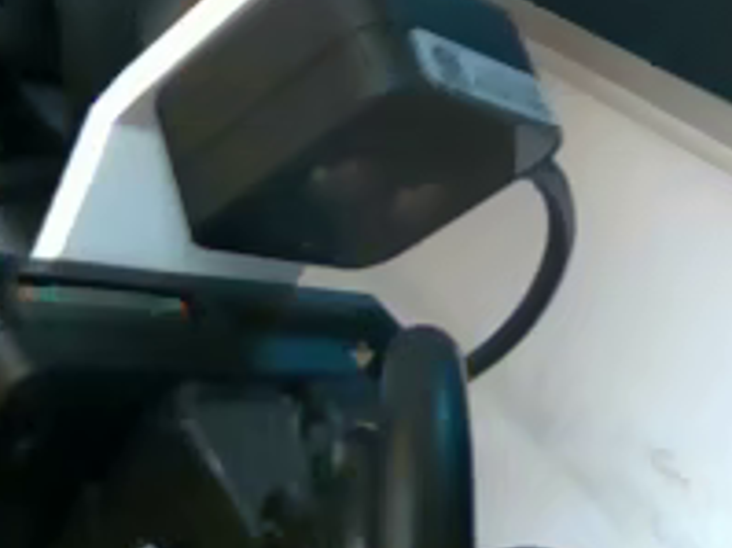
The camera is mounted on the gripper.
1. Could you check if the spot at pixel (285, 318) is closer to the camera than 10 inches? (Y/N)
Y
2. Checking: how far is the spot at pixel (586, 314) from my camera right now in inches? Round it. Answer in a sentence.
From the lens, the spot at pixel (586, 314) is about 33 inches away.
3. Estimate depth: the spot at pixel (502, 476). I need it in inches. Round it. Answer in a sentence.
The spot at pixel (502, 476) lies at roughly 36 inches from the camera.
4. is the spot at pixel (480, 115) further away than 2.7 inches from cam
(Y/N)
Y
